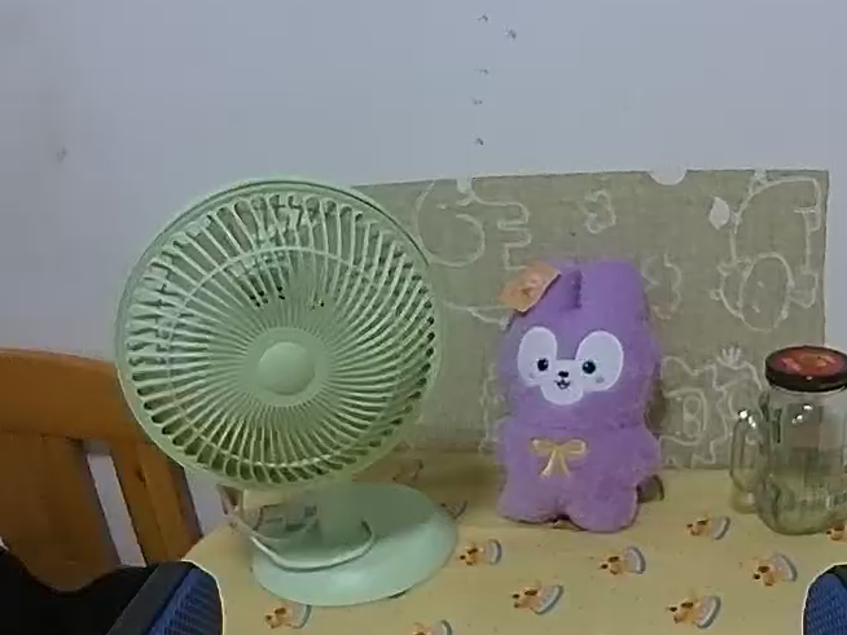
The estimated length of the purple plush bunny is 22.5 centimeters.
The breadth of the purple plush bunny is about 12.1 centimeters.
